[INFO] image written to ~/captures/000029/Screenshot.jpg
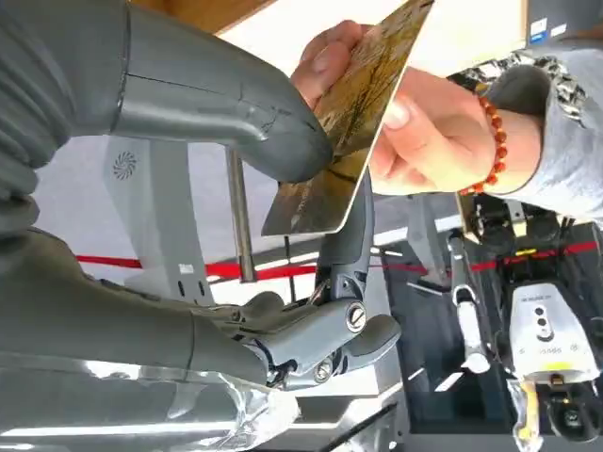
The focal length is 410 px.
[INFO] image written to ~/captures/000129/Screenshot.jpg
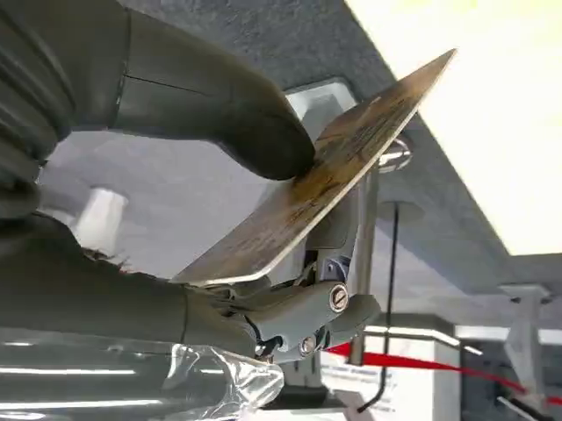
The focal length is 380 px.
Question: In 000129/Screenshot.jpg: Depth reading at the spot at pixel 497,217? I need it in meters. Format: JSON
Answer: {"result_m": 0.41}

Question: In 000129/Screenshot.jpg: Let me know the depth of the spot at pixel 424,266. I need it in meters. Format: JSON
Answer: {"result_m": 3.07}

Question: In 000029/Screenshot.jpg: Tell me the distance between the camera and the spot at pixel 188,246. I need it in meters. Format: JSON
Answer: {"result_m": 1.32}

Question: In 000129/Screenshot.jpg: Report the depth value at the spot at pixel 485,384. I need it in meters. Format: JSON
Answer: {"result_m": 5.18}

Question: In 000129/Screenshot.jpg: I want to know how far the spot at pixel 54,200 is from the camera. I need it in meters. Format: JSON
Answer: {"result_m": 3.02}

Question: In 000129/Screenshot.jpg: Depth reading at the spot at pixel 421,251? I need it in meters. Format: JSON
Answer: {"result_m": 2.78}

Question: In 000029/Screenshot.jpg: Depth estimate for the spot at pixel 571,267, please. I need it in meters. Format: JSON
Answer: {"result_m": 1.67}

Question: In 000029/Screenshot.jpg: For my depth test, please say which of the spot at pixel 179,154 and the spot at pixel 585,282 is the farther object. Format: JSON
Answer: {"result": "spot at pixel 585,282"}

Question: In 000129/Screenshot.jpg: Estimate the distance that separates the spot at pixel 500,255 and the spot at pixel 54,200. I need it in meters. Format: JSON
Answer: {"result_m": 3.36}

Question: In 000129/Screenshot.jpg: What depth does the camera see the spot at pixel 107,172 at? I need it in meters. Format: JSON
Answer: {"result_m": 2.40}

